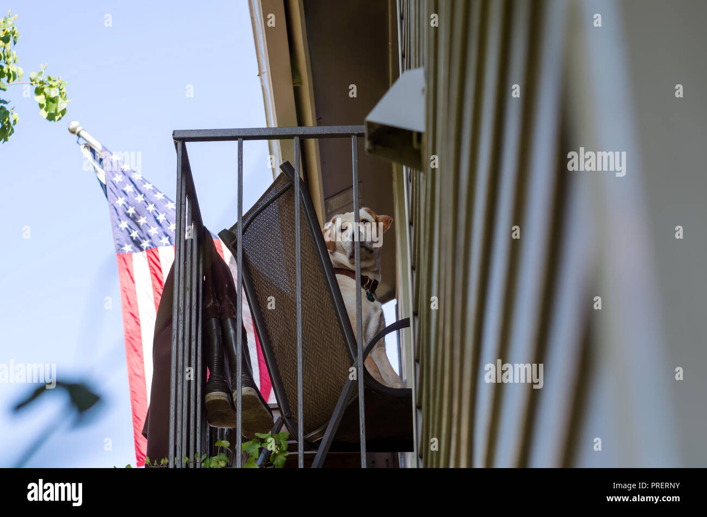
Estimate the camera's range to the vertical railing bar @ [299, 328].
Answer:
approximately 2.47 meters
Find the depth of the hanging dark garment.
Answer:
approximately 2.93 meters
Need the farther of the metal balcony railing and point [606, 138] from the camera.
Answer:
the metal balcony railing
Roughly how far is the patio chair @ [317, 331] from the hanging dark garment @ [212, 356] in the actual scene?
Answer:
approximately 0.45 meters
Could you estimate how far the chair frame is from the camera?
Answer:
approximately 2.58 meters
